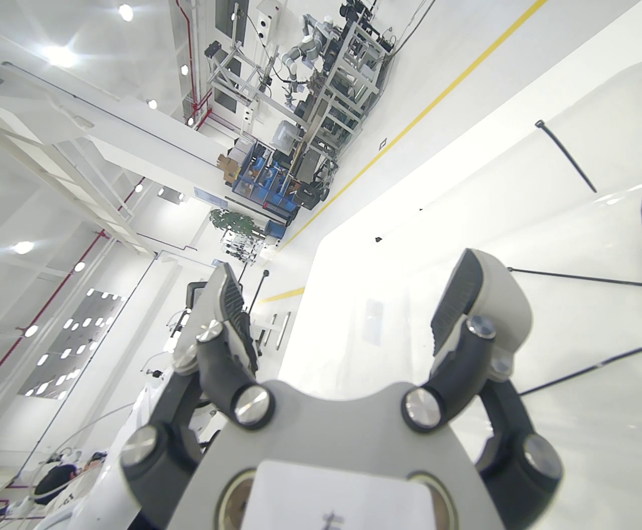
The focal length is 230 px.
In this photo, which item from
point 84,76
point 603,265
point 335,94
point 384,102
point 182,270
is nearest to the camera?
point 603,265

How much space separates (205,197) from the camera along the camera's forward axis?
5.47 meters

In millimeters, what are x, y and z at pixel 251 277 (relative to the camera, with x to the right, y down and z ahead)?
(-2865, 966, 7192)

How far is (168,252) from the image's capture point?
636.2 cm

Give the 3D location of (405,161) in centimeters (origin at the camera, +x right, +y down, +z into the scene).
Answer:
(57.9, -76.4, 198.2)

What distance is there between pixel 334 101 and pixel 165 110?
212.82 inches

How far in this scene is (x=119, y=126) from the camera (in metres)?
4.36

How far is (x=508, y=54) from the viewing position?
1.39 m

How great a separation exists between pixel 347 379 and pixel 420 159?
1802mm

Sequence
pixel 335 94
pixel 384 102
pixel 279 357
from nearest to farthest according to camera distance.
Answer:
pixel 279 357
pixel 384 102
pixel 335 94

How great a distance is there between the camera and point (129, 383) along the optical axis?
5.28 meters

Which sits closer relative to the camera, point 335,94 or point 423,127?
point 423,127

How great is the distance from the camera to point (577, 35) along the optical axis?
103.1 centimetres

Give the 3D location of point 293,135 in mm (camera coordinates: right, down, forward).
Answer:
(-915, -2177, 4313)

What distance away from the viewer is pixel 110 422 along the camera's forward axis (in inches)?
186.83

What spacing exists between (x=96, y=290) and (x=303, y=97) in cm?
687.7

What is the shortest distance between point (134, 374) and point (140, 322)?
46.03 inches

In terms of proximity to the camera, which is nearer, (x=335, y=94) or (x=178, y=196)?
(x=335, y=94)

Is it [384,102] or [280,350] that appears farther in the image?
[384,102]

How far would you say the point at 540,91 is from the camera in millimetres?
298

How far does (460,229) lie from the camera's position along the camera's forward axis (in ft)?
1.05

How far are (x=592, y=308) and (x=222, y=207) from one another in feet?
21.96

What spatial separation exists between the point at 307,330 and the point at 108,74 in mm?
7008
